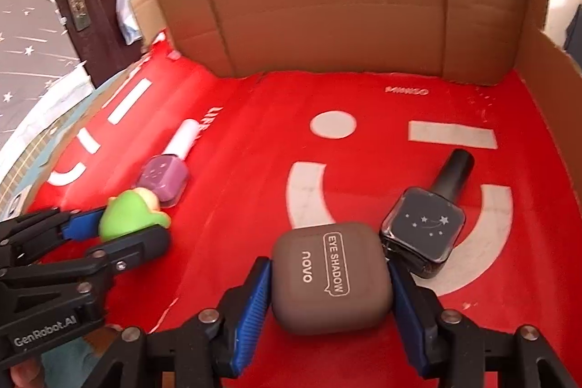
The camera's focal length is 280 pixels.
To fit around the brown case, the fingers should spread 0.05 m.
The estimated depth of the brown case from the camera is 0.10 m.
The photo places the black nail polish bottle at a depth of 0.12 m.
